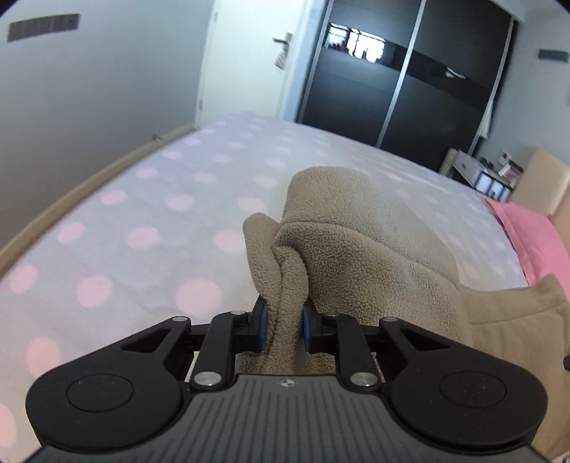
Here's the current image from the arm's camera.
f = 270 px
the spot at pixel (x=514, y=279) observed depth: 0.695 m
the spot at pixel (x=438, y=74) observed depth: 1.725 m
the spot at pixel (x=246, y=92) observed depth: 2.093 m
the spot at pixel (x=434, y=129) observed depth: 2.028 m
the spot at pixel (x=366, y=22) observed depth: 1.606 m
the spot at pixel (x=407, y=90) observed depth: 1.885 m
